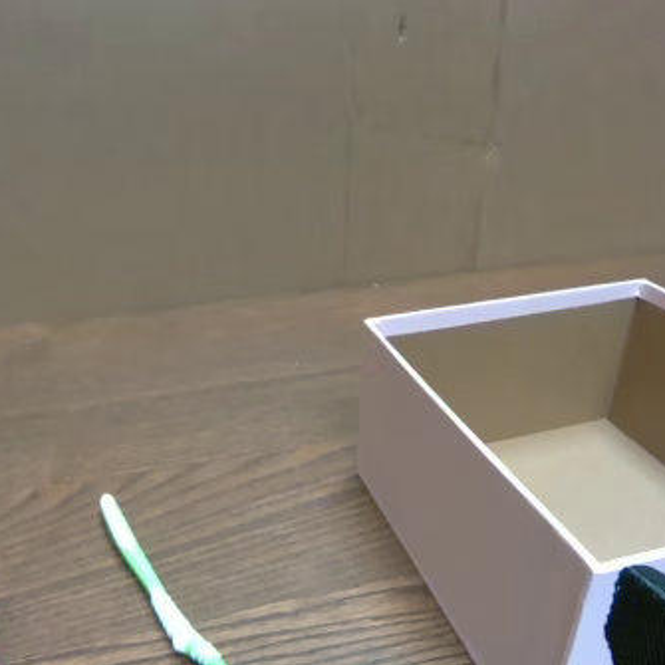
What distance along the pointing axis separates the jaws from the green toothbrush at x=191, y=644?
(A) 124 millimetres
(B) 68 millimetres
(A) 124 millimetres

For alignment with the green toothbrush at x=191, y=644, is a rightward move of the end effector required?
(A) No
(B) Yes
(A) No

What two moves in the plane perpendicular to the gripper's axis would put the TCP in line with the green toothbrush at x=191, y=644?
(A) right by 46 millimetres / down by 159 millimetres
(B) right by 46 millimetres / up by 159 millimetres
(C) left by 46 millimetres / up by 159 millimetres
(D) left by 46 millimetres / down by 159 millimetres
(D) left by 46 millimetres / down by 159 millimetres

